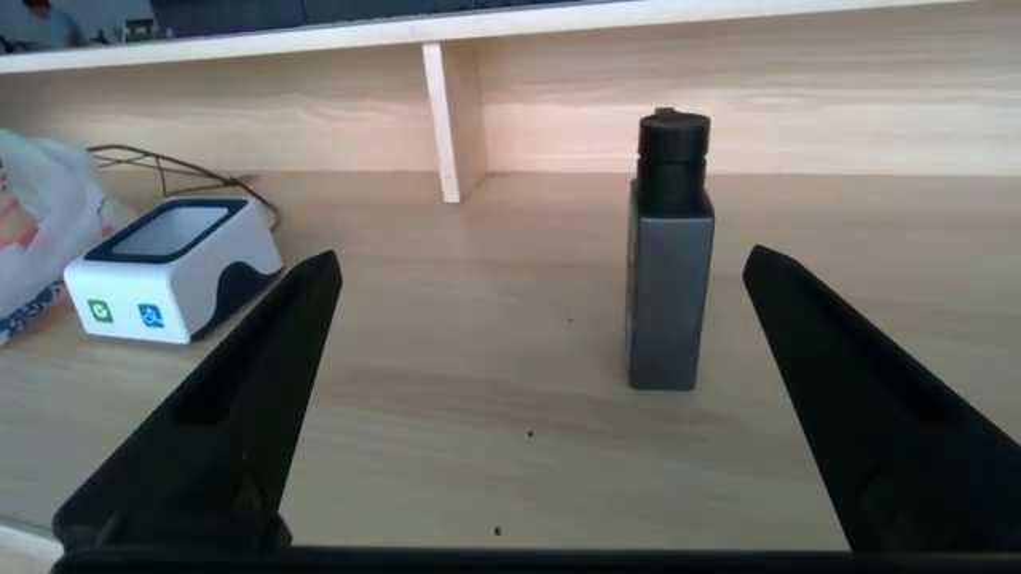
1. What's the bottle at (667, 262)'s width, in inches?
1.5 in.
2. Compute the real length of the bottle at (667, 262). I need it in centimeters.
14.2 cm.
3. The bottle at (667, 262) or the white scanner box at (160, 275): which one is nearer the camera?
The bottle.
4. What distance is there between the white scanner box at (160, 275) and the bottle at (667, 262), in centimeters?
31.7 cm.
